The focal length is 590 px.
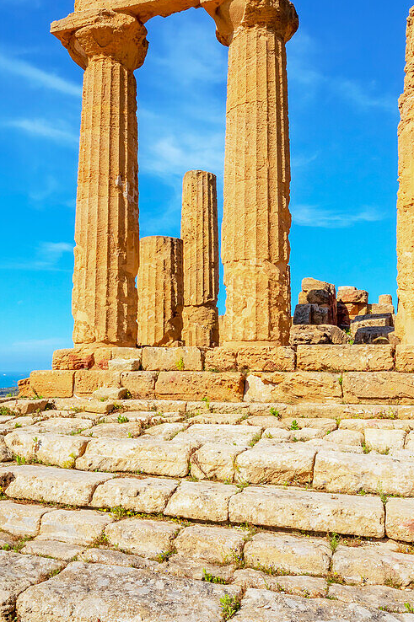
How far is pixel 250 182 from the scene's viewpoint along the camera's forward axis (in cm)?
1075

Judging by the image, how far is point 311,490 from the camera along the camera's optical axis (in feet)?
19.9

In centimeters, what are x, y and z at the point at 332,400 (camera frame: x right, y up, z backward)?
(190, -135, -898)

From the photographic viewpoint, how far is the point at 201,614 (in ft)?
13.6

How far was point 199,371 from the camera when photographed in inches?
394

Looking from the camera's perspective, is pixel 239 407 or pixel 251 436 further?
pixel 239 407

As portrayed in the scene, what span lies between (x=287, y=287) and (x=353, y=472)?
5178mm

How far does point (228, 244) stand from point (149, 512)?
5912mm

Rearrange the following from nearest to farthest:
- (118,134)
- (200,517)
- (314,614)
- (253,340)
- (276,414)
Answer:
1. (314,614)
2. (200,517)
3. (276,414)
4. (253,340)
5. (118,134)

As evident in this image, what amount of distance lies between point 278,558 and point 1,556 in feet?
8.06

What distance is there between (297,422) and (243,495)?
8.47 ft

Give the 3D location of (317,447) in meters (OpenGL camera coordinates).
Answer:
(1.25, -1.54, -6.73)

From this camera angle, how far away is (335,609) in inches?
164

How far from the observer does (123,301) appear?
12163 mm

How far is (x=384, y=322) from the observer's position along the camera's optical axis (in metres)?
22.1

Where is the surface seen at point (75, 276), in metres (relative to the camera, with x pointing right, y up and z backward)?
(-2.76, 0.74, -12.24)

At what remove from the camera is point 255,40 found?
11.0m

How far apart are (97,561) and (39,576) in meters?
0.54

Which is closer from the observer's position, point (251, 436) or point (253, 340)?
point (251, 436)

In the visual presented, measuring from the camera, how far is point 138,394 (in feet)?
33.4

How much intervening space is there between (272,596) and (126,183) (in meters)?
9.73

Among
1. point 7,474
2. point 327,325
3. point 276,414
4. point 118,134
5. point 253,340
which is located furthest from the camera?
point 327,325

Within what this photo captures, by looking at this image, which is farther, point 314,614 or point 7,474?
point 7,474
